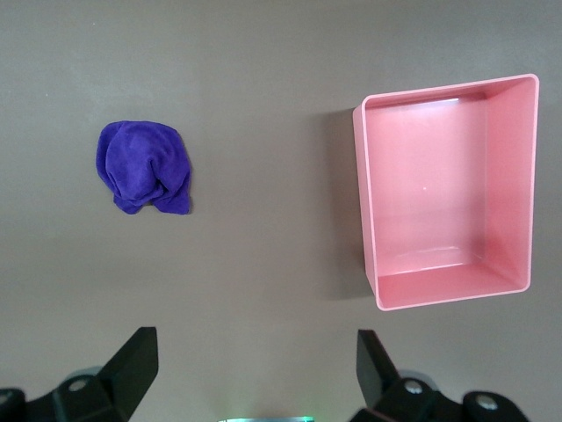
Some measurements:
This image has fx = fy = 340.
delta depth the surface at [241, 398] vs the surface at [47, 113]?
It's 5.2 inches farther away.
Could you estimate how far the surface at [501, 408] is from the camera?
It's 3.6 inches away.
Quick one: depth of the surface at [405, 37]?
I'd estimate 20.9 inches.
